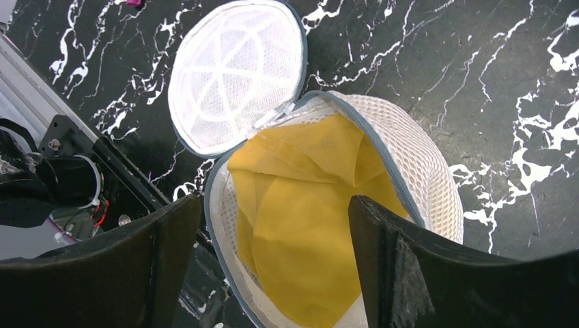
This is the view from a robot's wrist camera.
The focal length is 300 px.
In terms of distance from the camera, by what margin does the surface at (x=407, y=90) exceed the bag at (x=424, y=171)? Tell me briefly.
It's 104 mm farther away.
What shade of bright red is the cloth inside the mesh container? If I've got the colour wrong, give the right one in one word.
Yellow
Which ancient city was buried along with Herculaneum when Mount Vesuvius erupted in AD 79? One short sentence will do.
Pompeii was buried along with Herculaneum in that eruption.
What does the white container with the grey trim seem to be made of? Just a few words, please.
White mesh fabric
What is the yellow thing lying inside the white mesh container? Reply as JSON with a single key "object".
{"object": "piece of fabric"}
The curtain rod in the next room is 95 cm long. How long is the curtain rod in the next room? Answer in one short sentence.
The curtain rod is 95 cm long.
